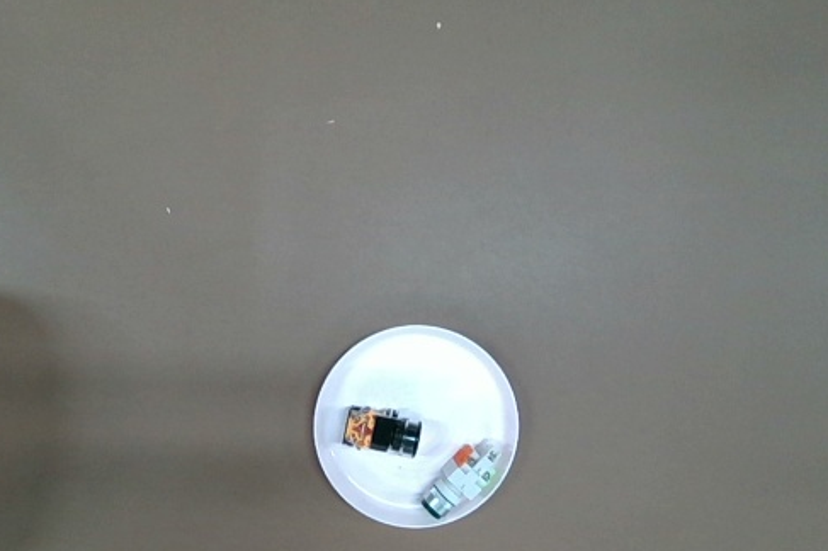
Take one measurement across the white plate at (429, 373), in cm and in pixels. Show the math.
True size ≈ 18.4 cm
Edge pixels: (344, 499), (487, 356)
Size in pixels = √((487 - 344)² + (499 - 356)²) = 202 px
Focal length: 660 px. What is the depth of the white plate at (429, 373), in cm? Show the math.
Depth = focal length · true size / size in pixels = 660 · 18.4 / 202 = 60.1 cm
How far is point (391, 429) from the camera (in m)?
0.581
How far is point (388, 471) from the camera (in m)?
0.609
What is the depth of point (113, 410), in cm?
60.9
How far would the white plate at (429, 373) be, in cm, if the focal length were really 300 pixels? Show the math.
Depth = focal length · true size / size in pixels = 300 · 18.4 / 202 = 27.3 cm
